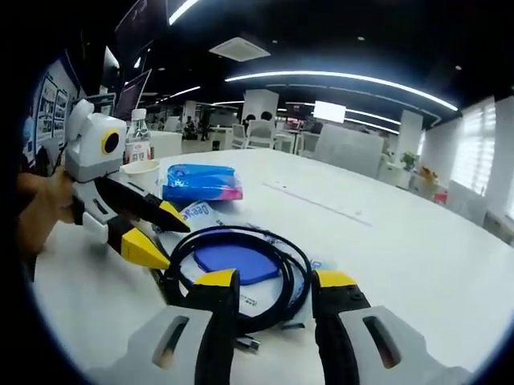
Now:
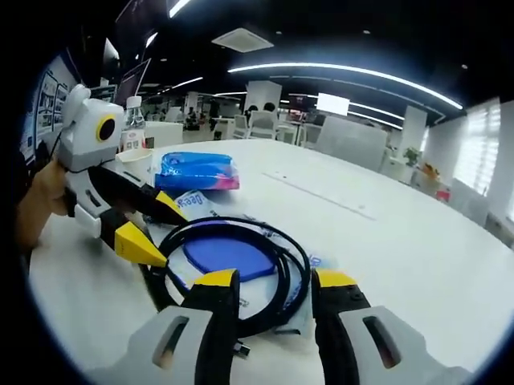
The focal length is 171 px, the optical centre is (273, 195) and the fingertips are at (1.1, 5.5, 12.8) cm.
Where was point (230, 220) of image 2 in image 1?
[234, 228]
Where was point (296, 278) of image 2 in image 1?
[299, 280]
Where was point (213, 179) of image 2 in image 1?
[218, 190]
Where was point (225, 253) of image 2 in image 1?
[233, 259]
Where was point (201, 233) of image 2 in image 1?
[209, 241]
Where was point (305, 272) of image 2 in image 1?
[307, 274]
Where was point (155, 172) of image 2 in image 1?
[162, 184]
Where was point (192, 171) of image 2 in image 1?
[197, 182]
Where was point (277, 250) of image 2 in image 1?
[281, 255]
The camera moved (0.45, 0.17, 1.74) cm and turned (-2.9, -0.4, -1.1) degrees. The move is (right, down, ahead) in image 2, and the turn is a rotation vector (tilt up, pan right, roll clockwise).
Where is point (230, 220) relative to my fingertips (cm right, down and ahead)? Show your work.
In image 1: (234, 228)
Lens distortion: small
Without the rotation = (234, 228) rotated by (2.9, 0.4, 1.1) degrees = (235, 218)
Shift in x = 235 − 230 = 5 px, too small to triangulate
Depth by eye ≈ 19.0 cm
Right of the camera ≈ -4.9 cm
Down from the camera ≈ 2.9 cm
From the fingertips = (right, down, depth) − fingertips = (-4.9, 2.9, 19.0) − (1.1, 5.5, 12.8) = (-6.0, -2.6, 6.2) cm
If I closed now, would that point be between the fingertips? no
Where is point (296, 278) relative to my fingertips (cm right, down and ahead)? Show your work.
In image 1: (299, 280)
Lens distortion: small
Without the rotation = (299, 280) rotated by (2.9, 0.4, 1.1) degrees = (298, 270)
Shift in y = 270 − 278 = -8 px, too small to triangulate
Depth by eye ≈ 14.3 cm
Right of the camera ≈ 2.1 cm
Down from the camera ≈ 7.6 cm
From the fingertips = (right, down, depth) − fingertips = (2.1, 7.6, 14.3) − (1.1, 5.5, 12.8) = (1.0, 2.1, 1.5) cm
If I closed now, would that point be between the fingertips? no
